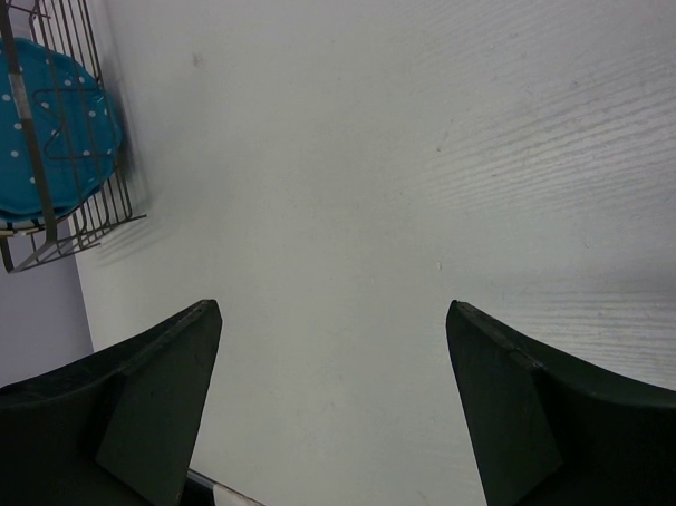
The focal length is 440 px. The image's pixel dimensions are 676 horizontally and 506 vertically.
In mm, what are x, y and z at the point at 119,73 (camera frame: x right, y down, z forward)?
(-264, -218, 521)

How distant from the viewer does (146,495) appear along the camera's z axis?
0.093 meters

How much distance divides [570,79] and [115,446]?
8.75 inches

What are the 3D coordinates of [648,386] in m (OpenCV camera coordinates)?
(0.055, 0.023, 0.078)

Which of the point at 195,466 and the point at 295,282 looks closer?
the point at 295,282

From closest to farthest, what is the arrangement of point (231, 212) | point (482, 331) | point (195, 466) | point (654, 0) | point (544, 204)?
1. point (482, 331)
2. point (654, 0)
3. point (544, 204)
4. point (231, 212)
5. point (195, 466)

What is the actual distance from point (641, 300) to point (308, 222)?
215 mm

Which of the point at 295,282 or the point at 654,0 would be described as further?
the point at 295,282

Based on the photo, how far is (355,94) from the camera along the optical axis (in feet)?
0.937

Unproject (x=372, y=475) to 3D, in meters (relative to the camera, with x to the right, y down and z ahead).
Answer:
(0.025, 0.165, 0.327)

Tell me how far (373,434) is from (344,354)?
0.060m

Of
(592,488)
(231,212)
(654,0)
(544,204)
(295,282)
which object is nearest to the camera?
(592,488)

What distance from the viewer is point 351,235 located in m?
0.306

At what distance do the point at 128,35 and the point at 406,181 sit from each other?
41.3 centimetres

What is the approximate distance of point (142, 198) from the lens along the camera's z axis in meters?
0.528

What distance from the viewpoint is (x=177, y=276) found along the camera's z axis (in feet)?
1.619

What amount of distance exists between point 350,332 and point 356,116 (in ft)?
0.495

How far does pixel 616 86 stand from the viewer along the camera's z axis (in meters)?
0.189

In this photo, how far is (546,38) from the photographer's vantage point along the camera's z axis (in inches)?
8.04

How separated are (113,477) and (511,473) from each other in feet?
0.262

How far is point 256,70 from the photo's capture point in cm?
34.9

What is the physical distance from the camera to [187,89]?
1.387ft

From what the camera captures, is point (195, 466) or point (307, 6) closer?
point (307, 6)
